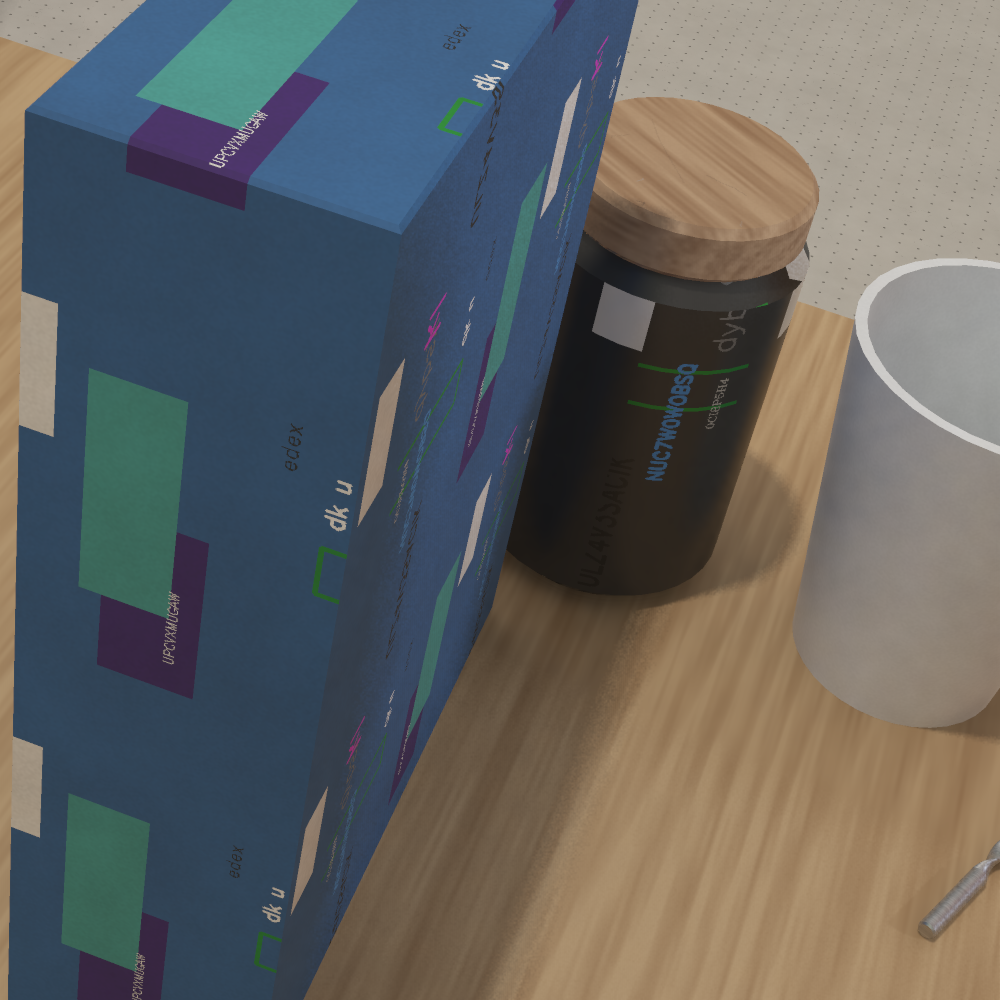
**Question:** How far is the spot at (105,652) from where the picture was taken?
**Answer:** The depth of the spot at (105,652) is 328mm.

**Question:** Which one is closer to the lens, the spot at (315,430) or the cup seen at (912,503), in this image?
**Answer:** Between the spot at (315,430) and the cup seen at (912,503), the one that comes first in depth is the spot at (315,430).

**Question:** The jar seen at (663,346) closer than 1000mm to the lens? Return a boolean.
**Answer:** True

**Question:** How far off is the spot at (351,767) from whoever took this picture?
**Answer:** The distance from the camera to the spot at (351,767) is 373mm.

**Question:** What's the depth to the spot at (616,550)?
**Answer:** Judging by eye, the spot at (616,550) is 509mm from the camera.

